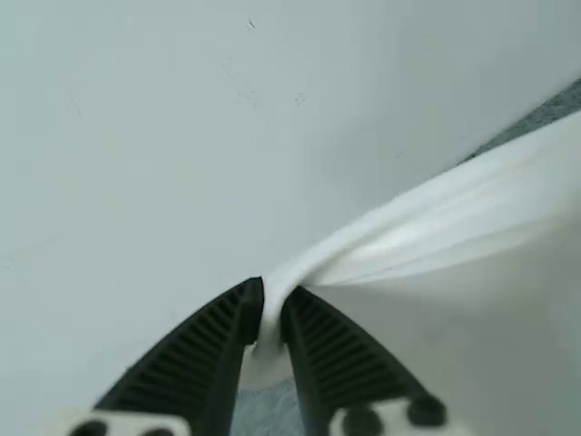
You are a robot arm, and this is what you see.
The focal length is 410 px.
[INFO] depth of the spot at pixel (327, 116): 0.272 metres.
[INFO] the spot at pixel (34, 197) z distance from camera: 0.250 metres.
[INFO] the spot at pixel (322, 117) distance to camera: 0.272 metres.
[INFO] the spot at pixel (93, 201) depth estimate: 0.260 metres.
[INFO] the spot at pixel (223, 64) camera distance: 0.237 metres.
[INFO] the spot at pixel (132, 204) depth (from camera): 0.267 metres.
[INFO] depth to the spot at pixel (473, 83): 0.284 metres.
